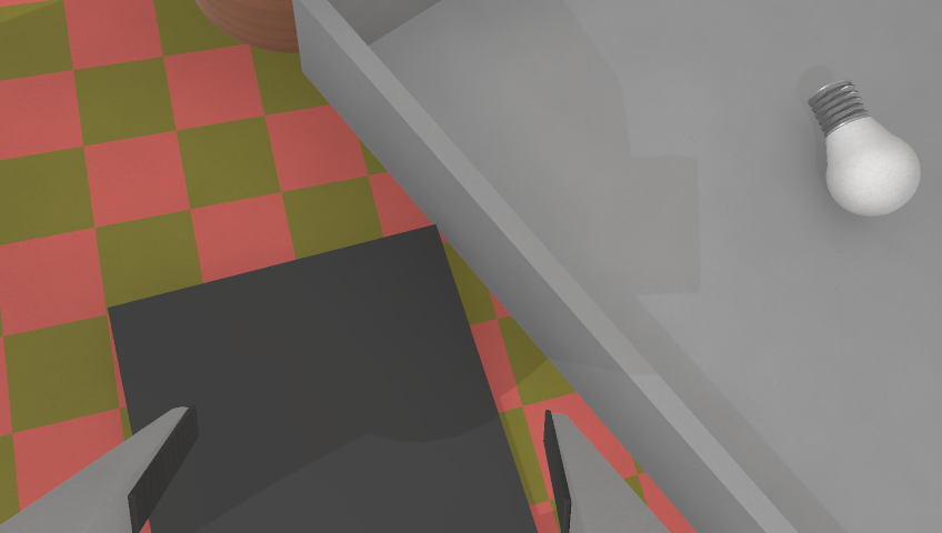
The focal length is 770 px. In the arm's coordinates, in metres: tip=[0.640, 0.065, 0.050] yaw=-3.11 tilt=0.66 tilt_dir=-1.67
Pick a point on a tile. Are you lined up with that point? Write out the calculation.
Tile: at (324, 398)
Spot straight below the gripper: (370, 451)
Gap right in the image ≈ -0.013 m
Gap up in the image ≈ 0.013 m
Image right, in the arm's axes = (cos(yaw), sin(yaw)) = (cos(-3.11), sin(-3.11)) = (-1.000, -0.032)
Image up, in the arm's axes = (-sin(yaw), cos(yaw)) = (0.032, -1.000)
Move = gap right * image right + gap up * image up = -0.013 * (-1.000, -0.032) + 0.013 * (0.032, -1.000) = (0.013, -0.013) m
New position = tip + move = (0.640, 0.065) + (0.013, -0.013) = (0.653, 0.052) m
Distance to move = sqrt(0.013^2 + (-0.013)^2) = 0.018 m
Lined up (within 0.02 m)? 0.018 < 0.02, so yes
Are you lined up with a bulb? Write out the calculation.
Bulb: at (862, 154)
Spot straight below the gripper: (370, 451)
Gap right in the image ≈ 0.136 m
Gap up in the image ≈ 0.085 m
Image right, in the arm's axes = (cos(yaw), sin(yaw)) = (cos(-3.11), sin(-3.11)) = (-1.000, -0.032)
Image up, in the arm's axes = (-sin(yaw), cos(yaw)) = (0.032, -1.000)
Move = gap right * image right + gap up * image up = 0.136 * (-1.000, -0.032) + 0.085 * (0.032, -1.000) = (-0.133, -0.089) m
New position = tip + move = (0.640, 0.065) + (-0.133, -0.089) = (0.507, -0.024) m
Distance to move = sqrt((-0.133)^2 + (-0.089)^2) = 0.160 m
Lined up (within 0.02 m)? 0.160 >= 0.02, so no
